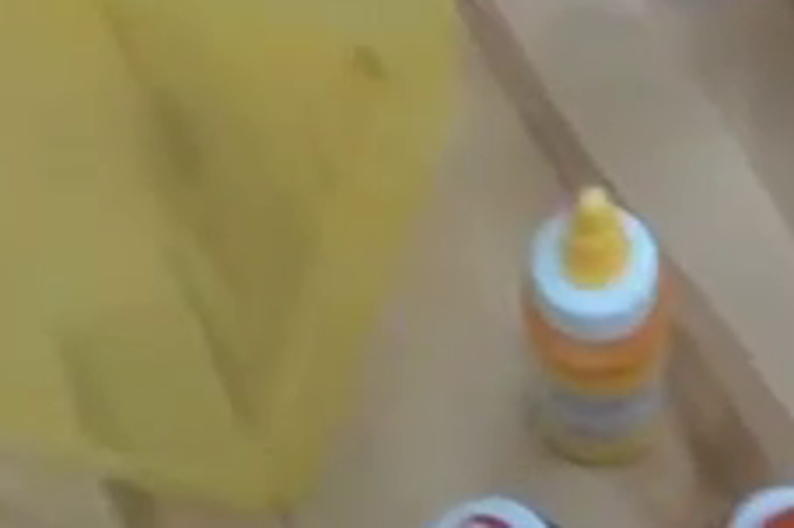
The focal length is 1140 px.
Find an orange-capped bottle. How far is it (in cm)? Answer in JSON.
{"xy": [596, 305], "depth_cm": 24.0}
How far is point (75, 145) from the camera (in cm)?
37.5
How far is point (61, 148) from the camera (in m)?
0.38
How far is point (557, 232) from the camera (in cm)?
24.6
